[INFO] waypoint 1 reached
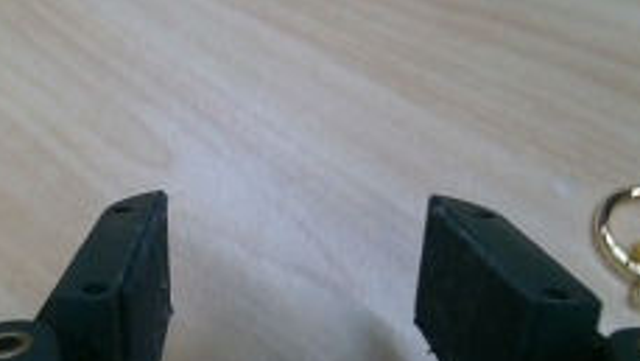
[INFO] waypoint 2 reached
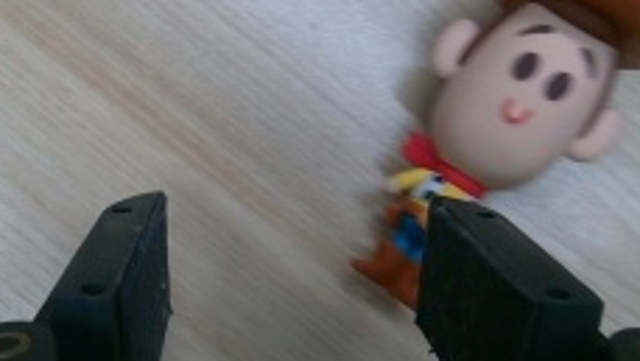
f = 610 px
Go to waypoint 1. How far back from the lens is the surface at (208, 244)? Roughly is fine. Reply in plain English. Looking through the camera, the surface at (208, 244) is about 124 millimetres away.
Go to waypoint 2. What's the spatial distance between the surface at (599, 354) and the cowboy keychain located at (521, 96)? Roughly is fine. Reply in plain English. The surface at (599, 354) and the cowboy keychain located at (521, 96) are 50 millimetres apart.
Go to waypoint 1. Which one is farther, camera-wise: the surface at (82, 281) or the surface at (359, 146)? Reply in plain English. Comparing the surface at (359, 146) and the surface at (82, 281), the more distant object is the surface at (359, 146).
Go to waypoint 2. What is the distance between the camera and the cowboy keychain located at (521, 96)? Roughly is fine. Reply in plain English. The cowboy keychain located at (521, 96) has a depth from the camera of 109 millimetres.
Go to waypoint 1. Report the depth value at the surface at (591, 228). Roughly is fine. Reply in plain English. Measured from the camera, the surface at (591, 228) is 135 millimetres away.
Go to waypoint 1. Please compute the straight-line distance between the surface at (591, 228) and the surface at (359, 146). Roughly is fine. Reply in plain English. distance from the surface at (591, 228) to the surface at (359, 146) is roughly 52 millimetres
